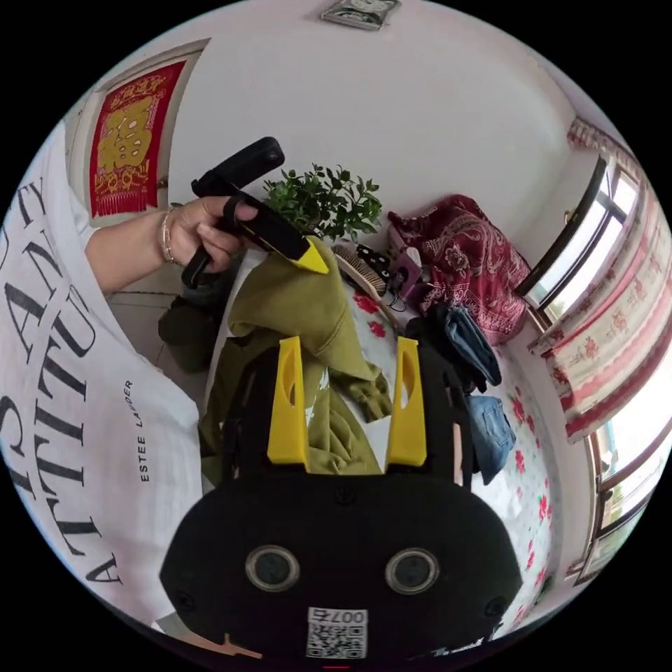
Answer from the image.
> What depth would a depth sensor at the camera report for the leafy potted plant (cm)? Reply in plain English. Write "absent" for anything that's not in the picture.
The camera's distance to the leafy potted plant comes out to 66.5 centimeters.
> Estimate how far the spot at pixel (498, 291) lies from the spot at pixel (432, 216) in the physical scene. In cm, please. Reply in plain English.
The distance of the spot at pixel (432, 216) from the spot at pixel (498, 291) is about 68.7 centimeters.
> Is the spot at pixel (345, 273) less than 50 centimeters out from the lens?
no
